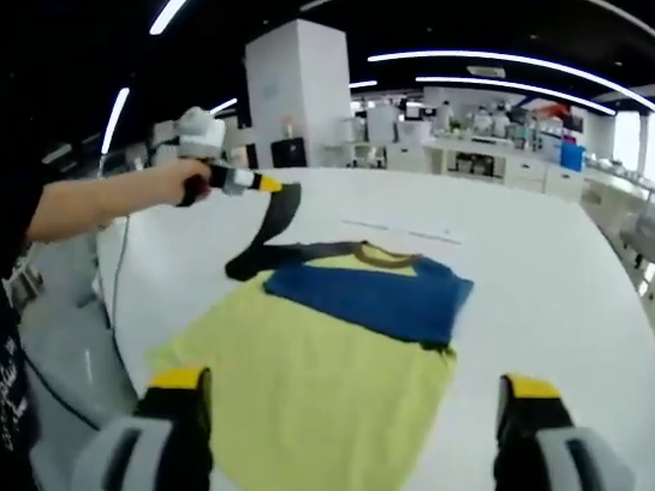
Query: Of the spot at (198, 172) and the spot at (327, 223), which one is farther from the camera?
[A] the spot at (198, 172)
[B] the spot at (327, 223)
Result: B
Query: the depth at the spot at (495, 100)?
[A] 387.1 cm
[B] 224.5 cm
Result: A
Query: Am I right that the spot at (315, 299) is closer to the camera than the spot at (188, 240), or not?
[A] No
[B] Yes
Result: B
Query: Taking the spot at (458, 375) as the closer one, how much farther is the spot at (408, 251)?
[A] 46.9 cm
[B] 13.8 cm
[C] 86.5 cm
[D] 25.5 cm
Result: D
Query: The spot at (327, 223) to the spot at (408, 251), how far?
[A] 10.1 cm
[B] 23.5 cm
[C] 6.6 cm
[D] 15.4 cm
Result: B
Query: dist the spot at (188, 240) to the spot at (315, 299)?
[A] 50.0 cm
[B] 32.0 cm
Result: A
